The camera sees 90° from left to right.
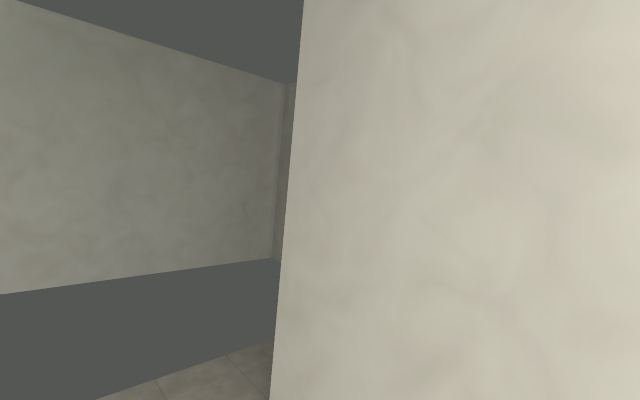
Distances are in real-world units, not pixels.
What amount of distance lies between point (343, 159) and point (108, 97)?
13.393ft

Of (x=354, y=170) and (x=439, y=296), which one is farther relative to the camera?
(x=354, y=170)

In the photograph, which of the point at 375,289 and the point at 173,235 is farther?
the point at 173,235

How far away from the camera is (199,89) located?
495.8 cm

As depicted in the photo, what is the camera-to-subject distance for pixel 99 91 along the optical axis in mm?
4119

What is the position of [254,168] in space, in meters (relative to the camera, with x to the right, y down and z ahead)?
(-1.174, -0.565, 5.790)

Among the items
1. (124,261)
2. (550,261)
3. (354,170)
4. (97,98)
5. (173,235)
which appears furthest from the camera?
(173,235)

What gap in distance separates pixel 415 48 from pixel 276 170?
5.02 m

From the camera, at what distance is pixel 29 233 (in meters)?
3.84

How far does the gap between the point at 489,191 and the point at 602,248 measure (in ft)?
1.03

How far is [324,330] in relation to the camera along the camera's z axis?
1.59m

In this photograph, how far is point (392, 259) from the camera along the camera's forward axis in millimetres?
1305

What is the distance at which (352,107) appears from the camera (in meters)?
1.47

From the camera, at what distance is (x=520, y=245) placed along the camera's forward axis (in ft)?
3.19

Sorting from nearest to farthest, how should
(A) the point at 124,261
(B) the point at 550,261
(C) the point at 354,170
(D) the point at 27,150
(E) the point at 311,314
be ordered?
1. (B) the point at 550,261
2. (C) the point at 354,170
3. (E) the point at 311,314
4. (D) the point at 27,150
5. (A) the point at 124,261

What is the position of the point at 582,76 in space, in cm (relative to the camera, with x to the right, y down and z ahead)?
(70.6, -33.2, 86.8)

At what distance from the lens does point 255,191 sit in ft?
19.25

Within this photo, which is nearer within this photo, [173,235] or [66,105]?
[66,105]

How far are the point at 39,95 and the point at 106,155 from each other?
92.0 centimetres

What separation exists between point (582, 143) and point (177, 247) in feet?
17.01

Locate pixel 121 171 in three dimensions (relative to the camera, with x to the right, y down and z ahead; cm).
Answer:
(-270.5, -38.8, 440.0)

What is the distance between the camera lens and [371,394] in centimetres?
137.6

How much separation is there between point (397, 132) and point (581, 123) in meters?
0.58
